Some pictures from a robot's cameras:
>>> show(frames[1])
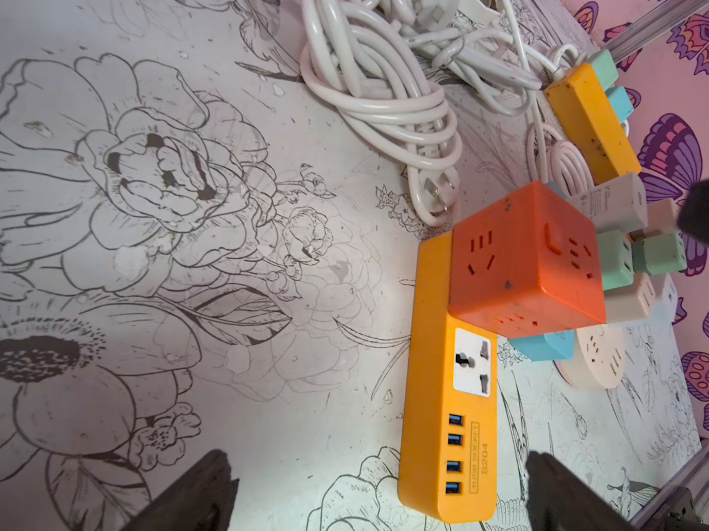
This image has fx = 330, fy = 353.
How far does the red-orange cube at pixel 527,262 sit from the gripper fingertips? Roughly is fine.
0.11 m
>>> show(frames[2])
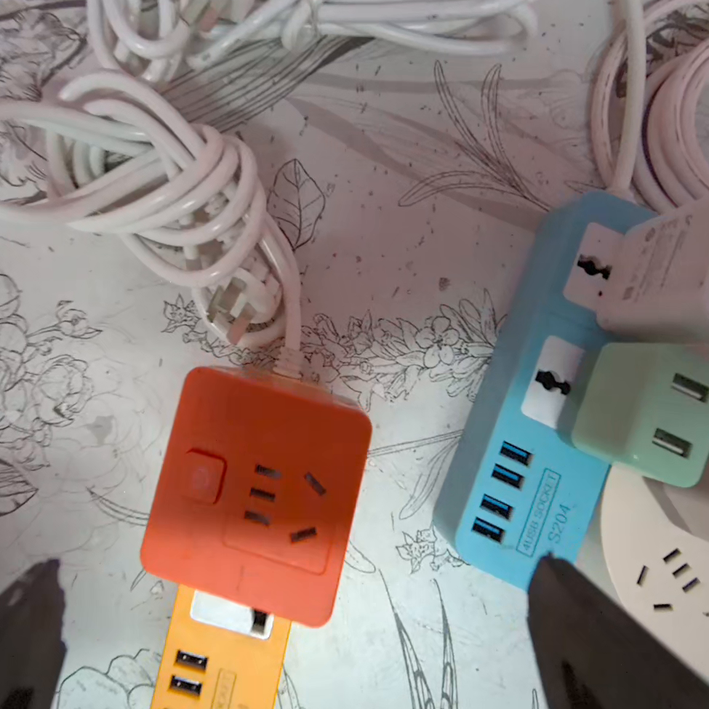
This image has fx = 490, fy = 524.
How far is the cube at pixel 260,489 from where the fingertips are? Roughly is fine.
0.05 m
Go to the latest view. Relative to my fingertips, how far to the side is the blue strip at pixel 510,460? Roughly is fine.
Right by 0.09 m
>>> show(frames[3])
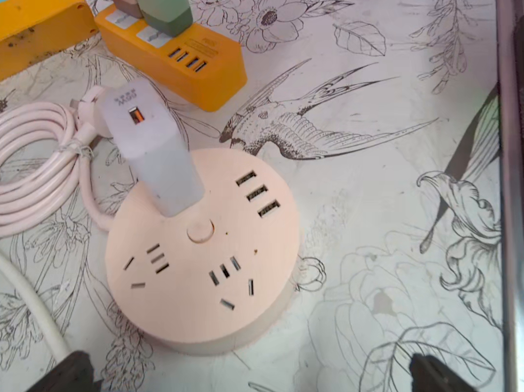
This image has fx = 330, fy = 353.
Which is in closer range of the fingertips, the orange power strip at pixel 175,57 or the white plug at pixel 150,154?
The white plug
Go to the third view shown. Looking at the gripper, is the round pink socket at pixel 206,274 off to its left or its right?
Left
